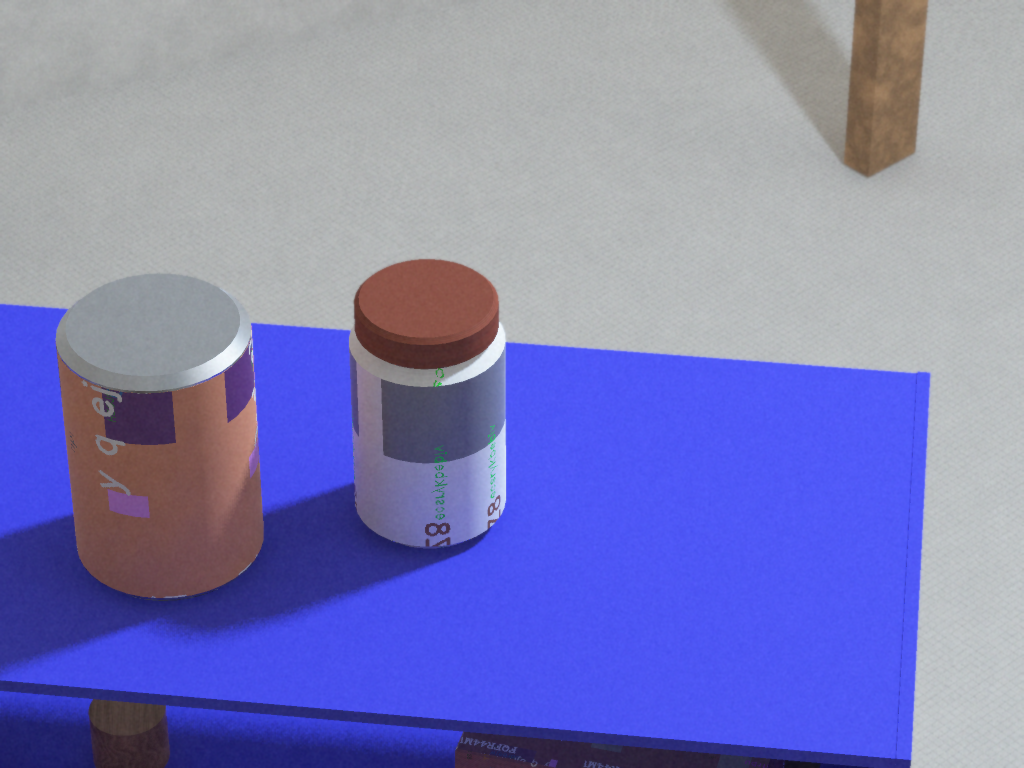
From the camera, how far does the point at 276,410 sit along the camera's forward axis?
4.601 feet

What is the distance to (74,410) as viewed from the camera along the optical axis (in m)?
1.261

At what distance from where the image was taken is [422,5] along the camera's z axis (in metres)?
4.373

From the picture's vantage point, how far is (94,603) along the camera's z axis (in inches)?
51.35

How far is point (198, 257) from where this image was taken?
12.913 ft

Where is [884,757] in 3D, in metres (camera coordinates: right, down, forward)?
(0.138, 0.138, 1.234)

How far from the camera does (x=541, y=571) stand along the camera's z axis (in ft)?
4.328

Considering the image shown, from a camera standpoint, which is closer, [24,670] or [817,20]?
[24,670]

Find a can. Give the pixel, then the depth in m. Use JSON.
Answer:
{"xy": [161, 435], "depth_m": 1.251}

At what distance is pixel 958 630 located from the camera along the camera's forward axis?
3406 mm

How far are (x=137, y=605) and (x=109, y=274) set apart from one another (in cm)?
263.4

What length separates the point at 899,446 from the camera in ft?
4.535

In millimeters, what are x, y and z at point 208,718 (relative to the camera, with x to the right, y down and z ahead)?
(-136, 150, 1502)

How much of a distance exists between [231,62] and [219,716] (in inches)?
112.00

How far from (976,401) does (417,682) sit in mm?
2507

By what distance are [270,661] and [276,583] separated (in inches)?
1.80

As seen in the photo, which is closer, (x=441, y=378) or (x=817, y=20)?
(x=441, y=378)

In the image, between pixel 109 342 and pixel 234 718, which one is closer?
pixel 109 342
